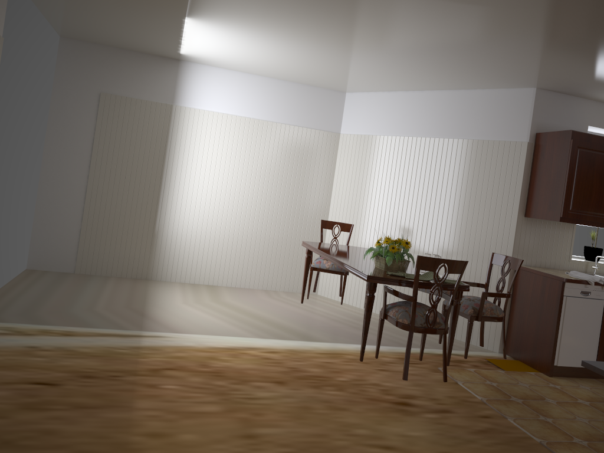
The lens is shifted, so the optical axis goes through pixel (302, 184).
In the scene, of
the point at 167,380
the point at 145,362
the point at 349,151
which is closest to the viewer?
the point at 167,380

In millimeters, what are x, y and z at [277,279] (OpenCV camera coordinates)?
(-287, 1110, 6124)

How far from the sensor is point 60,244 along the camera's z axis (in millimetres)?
5510

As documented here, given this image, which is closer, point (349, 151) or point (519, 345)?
point (519, 345)

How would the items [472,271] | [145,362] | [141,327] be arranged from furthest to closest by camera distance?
[472,271]
[141,327]
[145,362]

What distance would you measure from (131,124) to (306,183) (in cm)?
207

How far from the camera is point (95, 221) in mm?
5584

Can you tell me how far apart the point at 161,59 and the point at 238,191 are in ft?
5.51

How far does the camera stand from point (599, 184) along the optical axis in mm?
4437

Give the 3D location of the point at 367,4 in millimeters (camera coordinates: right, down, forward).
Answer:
(413, -1142, 3302)

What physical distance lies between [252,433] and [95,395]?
2.87 feet

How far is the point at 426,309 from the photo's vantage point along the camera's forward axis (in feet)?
10.7

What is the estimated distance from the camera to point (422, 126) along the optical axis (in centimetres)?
554

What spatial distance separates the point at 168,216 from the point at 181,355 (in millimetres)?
2464

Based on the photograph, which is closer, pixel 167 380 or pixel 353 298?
pixel 167 380

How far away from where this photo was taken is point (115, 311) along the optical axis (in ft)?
14.3

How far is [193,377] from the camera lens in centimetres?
319

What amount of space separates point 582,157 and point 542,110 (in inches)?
25.2

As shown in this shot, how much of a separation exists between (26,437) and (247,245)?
381cm

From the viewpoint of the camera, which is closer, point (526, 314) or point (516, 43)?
point (516, 43)

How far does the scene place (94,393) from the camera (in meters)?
2.79

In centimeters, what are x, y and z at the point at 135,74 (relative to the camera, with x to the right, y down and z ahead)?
(-180, -120, 565)

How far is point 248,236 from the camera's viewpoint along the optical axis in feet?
19.7
